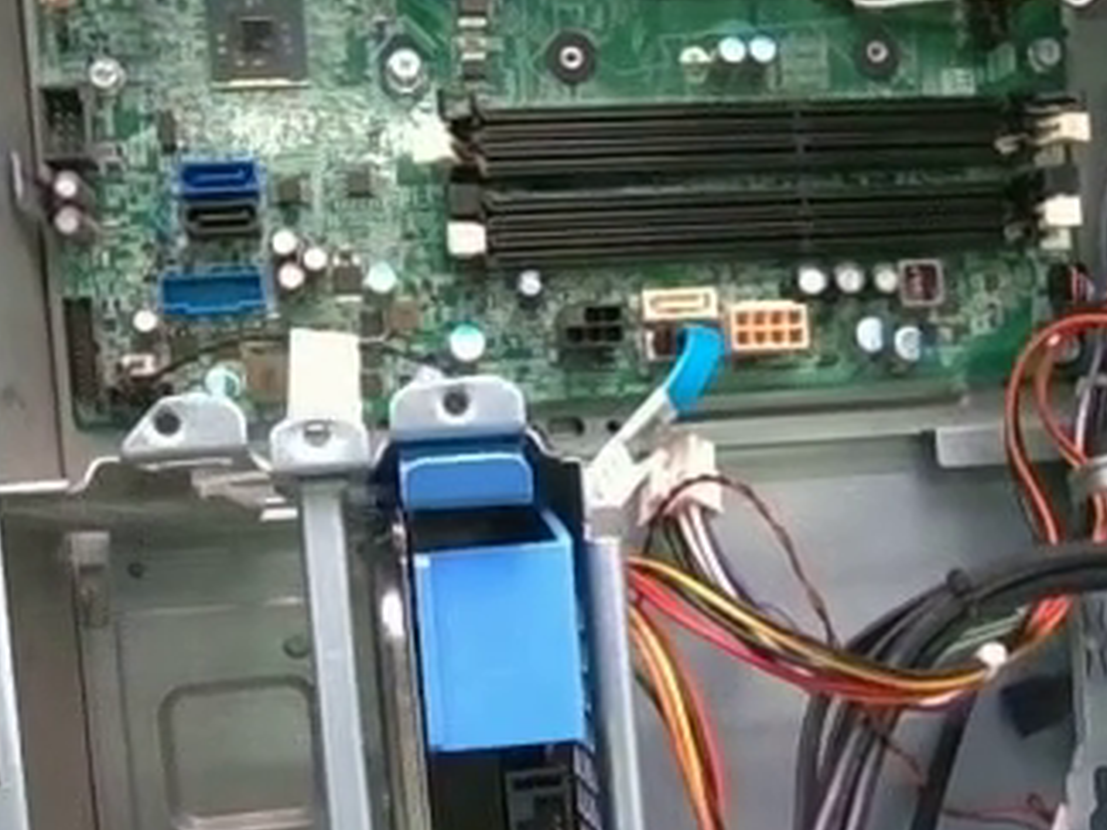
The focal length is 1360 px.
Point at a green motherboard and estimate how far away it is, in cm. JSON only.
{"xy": [302, 15], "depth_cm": 31.1}
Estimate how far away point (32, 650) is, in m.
0.277
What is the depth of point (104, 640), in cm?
32.3
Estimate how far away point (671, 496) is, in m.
0.315
